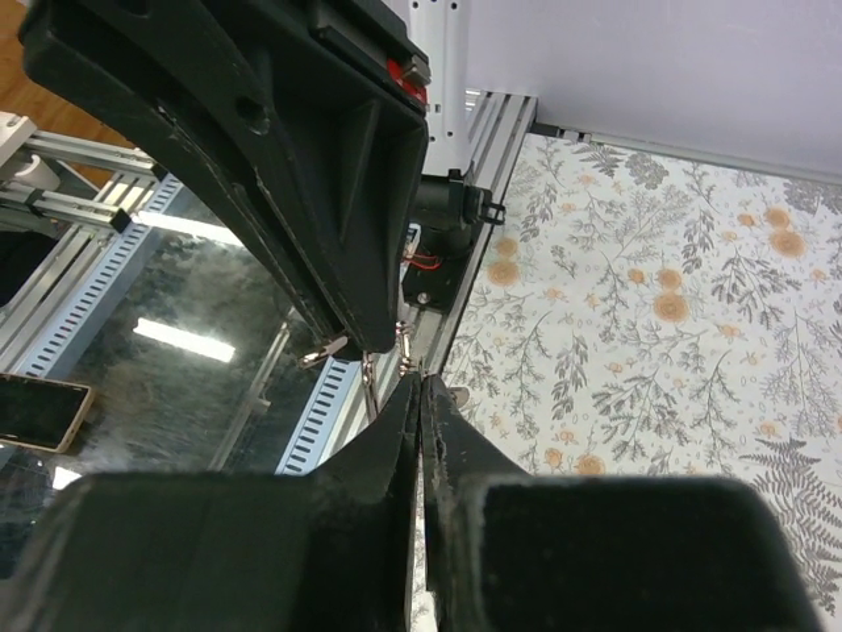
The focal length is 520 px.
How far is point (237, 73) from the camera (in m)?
0.12
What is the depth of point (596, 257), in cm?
65.0
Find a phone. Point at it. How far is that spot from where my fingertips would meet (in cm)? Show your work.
Where the fingertips would meet: at (423, 386), depth ~ 14.9 cm
Phone: at (42, 411), depth ~ 60.2 cm
Forward = object depth - fingertip depth = 60.2 - 14.9 = 45.3 cm
Right of the fingertips ~ -45.2 cm
Down from the fingertips ~ 8.7 cm
Total distance = sqrt(forward**2 + right**2 + down**2) = sqrt(45.3**2 + (-45.2)**2 + 8.7**2) = 64.6 cm
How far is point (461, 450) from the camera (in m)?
0.09
